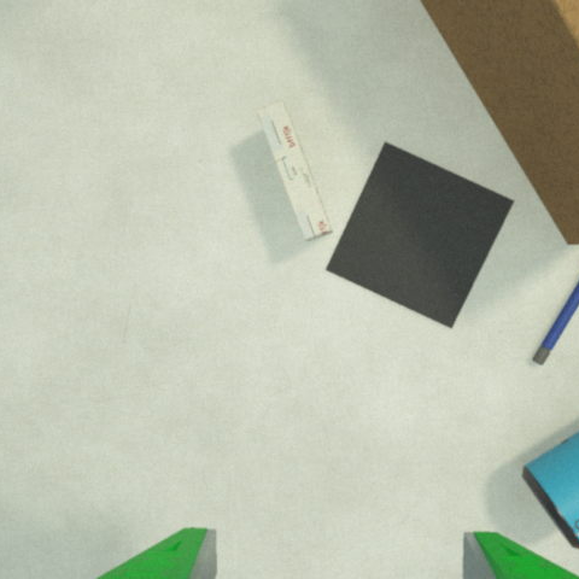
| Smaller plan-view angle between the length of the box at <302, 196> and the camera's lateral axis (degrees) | 69 deg |
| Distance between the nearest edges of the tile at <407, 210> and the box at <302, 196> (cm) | 0.5 cm |
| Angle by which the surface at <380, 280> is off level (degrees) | 0 deg |
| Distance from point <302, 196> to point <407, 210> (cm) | 7.4 cm |
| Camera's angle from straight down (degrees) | 7 deg |
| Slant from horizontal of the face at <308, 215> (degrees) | 0 deg |
